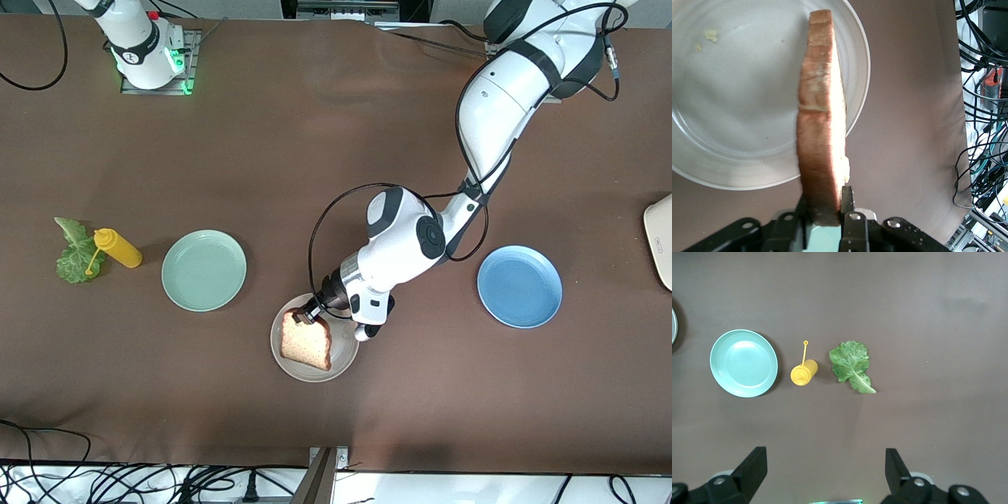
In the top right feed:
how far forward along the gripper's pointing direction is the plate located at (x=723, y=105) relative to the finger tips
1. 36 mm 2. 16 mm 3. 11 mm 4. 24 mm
1.
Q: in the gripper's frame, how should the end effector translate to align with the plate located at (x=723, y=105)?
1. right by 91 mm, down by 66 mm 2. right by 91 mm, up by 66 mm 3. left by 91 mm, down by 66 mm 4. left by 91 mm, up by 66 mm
4.
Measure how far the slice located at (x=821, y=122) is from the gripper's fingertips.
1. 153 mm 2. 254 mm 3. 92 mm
3.
